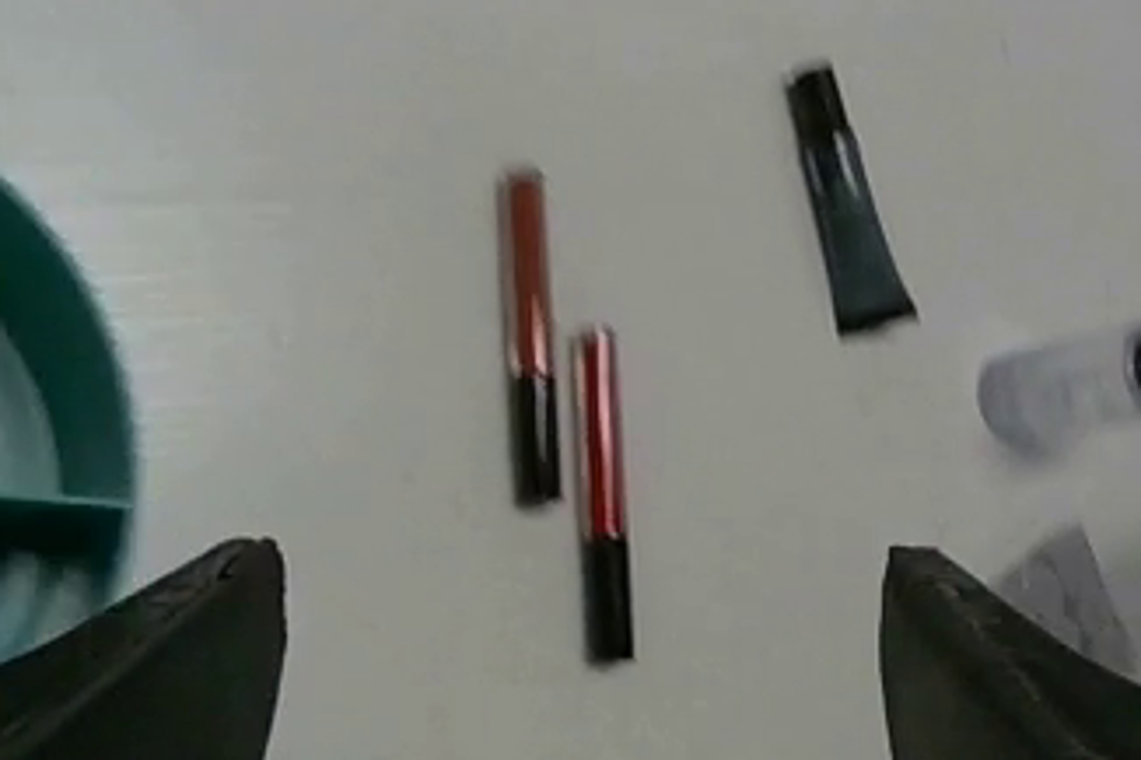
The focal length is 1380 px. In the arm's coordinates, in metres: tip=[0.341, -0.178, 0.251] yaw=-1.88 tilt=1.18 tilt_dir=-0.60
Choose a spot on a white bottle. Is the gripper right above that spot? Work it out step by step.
White bottle: pixel (1044, 397)
Spot straight below the gripper: (63, 647)
Error right in the picture ≈ 0.331 m
Error up in the picture ≈ 0.098 m
Picture right, in the arm's axes = (cos(yaw), sin(yaw)) = (cos(-1.88), sin(-1.88)) = (-0.304, -0.953)
Picture up, in the arm's axes = (-sin(yaw), cos(yaw)) = (0.953, -0.304)
Move = error right × picture right + error up × picture up = 0.331 × (-0.304, -0.953) + 0.098 × (0.953, -0.304) = (-0.007, -0.345) m
New position = tip + move = (0.341, -0.178) + (-0.007, -0.345) = (0.334, -0.523) m
Distance to move = √((-0.007)² + (-0.345)²) = 0.345 m
Lined up (within 0.02 m)? 0.345 ≥ 0.02, so no
